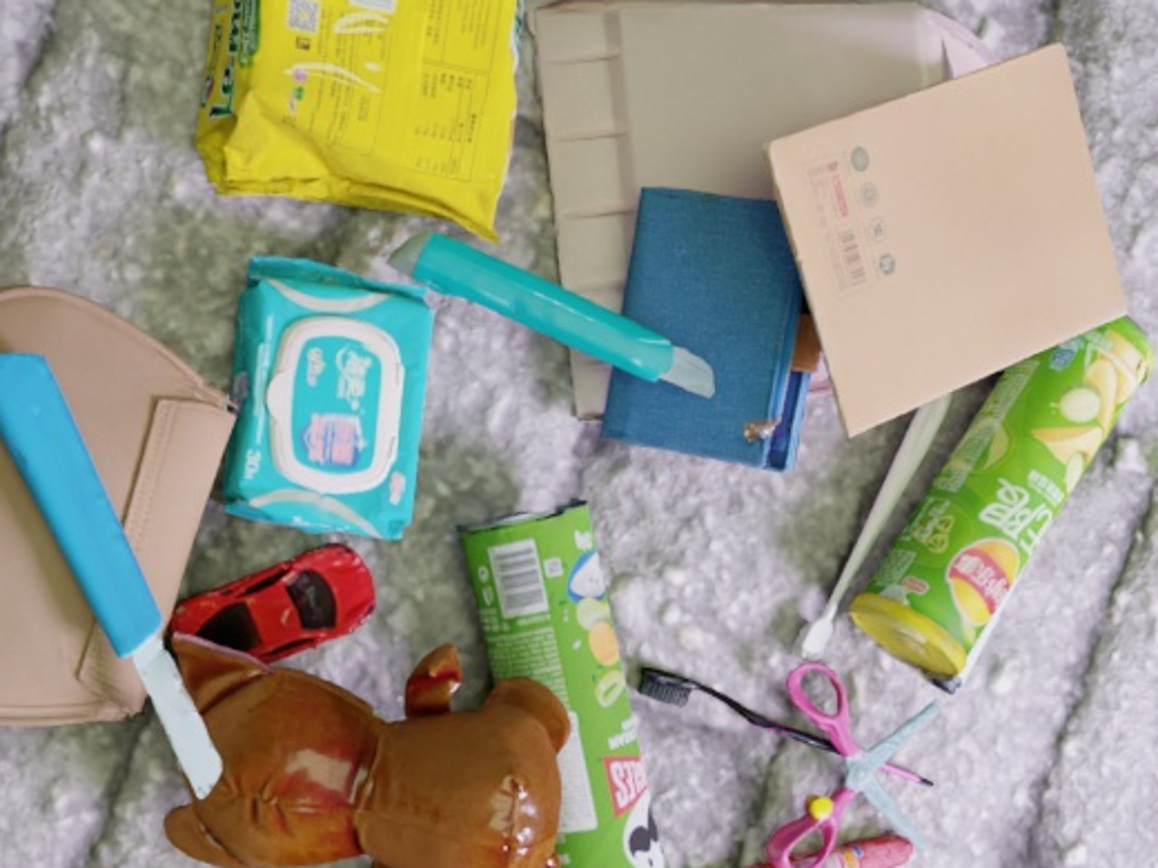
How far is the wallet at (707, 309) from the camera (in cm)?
104.2
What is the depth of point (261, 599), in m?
1.014
